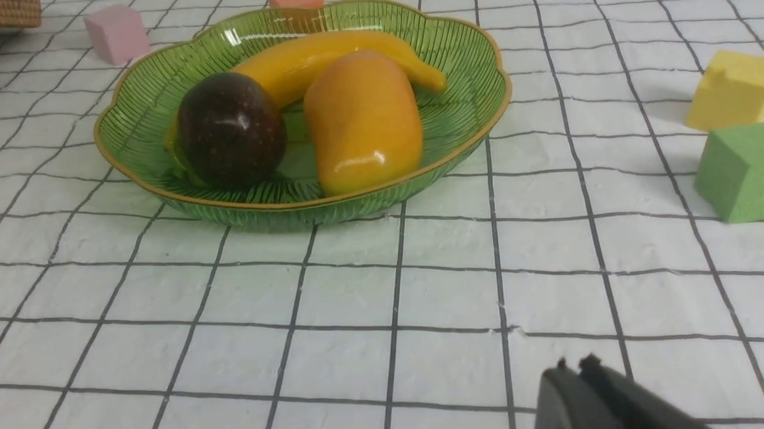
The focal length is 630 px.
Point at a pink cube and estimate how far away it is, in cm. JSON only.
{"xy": [114, 26], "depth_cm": 51.9}
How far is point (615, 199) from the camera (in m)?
0.336
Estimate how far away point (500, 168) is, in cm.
36.8
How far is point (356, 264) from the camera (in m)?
0.321
